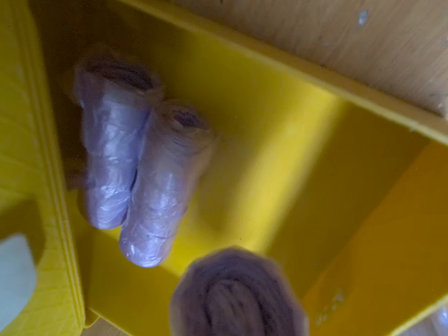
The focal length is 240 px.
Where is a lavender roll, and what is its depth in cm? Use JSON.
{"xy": [179, 141], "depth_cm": 11.4}
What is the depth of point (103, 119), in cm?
11.6
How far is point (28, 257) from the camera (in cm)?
10.4
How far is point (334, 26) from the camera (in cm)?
10.4
